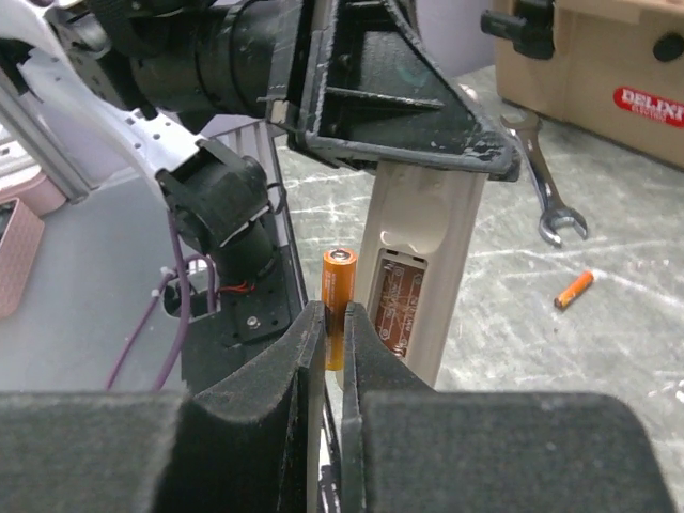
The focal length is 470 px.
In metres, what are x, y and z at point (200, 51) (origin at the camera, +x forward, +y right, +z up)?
(0.234, -0.071, 0.103)

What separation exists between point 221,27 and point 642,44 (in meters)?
0.39

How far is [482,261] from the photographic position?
17.84 inches

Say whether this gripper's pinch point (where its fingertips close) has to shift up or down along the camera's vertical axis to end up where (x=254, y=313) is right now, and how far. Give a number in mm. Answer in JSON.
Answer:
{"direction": "down", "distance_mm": 39}

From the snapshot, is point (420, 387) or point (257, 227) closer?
point (420, 387)

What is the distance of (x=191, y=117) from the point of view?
0.952 feet

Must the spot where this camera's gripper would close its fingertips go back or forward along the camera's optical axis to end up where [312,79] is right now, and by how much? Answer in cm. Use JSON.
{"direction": "forward", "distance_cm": 4.4}

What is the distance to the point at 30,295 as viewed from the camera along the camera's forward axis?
0.58m

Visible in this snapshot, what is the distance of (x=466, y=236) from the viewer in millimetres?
201

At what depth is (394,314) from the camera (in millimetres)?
211

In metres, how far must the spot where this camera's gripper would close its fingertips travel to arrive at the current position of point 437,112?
0.10

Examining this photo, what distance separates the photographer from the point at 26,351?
0.52m

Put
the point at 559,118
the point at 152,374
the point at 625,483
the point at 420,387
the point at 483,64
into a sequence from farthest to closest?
1. the point at 483,64
2. the point at 559,118
3. the point at 152,374
4. the point at 420,387
5. the point at 625,483

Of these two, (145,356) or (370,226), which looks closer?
(370,226)

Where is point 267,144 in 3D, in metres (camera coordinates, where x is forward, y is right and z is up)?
(0.672, -0.107, 0.161)

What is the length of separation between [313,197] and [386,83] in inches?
15.16

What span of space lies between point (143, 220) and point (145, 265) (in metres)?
0.09

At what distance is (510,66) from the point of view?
22.01 inches

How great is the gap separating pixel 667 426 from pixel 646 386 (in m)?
0.03

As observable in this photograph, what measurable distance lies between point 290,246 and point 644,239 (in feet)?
1.17

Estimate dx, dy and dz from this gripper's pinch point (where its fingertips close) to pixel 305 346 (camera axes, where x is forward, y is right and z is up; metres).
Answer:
(-0.046, -0.006, -0.002)

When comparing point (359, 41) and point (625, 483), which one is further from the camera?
point (359, 41)

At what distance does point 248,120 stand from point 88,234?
0.28m

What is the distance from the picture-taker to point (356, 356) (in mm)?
96

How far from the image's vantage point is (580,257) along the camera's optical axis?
1.409 feet

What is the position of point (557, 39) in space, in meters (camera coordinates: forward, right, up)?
(0.469, 0.223, 0.225)

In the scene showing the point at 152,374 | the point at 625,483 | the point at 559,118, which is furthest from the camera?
the point at 559,118
